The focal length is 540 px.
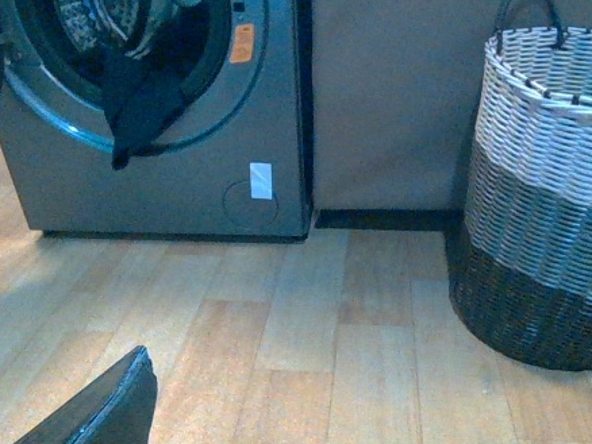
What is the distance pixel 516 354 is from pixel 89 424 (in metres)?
0.84

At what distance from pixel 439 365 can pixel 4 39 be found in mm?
897

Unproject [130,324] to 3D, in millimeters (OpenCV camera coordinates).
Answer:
(-289, 181, 953)

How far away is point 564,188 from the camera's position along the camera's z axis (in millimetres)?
678

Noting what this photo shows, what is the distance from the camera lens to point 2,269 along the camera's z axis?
111.1 cm

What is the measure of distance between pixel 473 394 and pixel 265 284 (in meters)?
0.43

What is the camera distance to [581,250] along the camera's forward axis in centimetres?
69.5

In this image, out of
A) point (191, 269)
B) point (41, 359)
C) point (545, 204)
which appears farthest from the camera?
point (191, 269)

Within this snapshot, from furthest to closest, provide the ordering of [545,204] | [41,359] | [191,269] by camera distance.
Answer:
[191,269], [41,359], [545,204]

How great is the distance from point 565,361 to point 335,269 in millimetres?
445

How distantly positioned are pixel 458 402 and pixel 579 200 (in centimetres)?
32.8

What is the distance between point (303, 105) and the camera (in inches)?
40.30

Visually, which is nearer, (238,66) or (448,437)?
(448,437)

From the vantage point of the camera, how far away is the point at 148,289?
1.03 metres

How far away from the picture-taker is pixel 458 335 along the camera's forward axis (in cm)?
89.3

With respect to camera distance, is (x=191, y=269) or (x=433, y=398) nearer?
(x=433, y=398)

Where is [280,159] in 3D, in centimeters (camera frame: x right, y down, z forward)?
(-2.8, -11.6, 101.6)

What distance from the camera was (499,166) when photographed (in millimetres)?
740

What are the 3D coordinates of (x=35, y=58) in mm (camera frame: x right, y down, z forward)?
(-455, -287, 966)

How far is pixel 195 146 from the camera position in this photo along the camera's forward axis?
3.367ft

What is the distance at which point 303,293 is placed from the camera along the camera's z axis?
39.64 inches

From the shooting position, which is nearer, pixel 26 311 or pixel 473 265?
pixel 473 265

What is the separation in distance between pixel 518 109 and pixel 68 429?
0.71 metres
